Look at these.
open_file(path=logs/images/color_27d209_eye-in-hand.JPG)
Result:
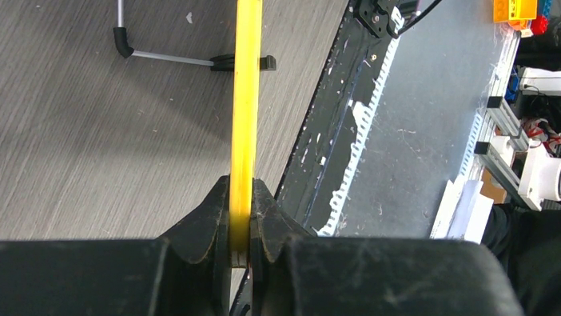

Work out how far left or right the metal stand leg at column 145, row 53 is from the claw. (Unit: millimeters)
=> 88 mm to the left
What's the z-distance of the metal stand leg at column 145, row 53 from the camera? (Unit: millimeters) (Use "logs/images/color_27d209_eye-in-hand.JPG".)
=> 317 mm
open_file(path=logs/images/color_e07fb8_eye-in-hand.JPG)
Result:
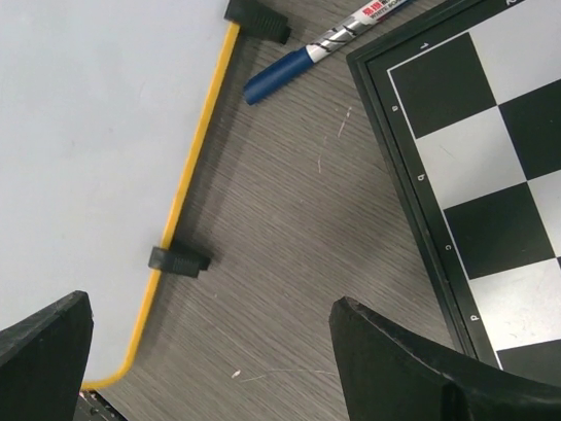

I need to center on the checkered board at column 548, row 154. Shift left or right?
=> right
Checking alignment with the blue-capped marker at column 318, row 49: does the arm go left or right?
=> right
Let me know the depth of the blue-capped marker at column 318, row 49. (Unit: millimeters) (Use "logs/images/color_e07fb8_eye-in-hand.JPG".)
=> 234 mm
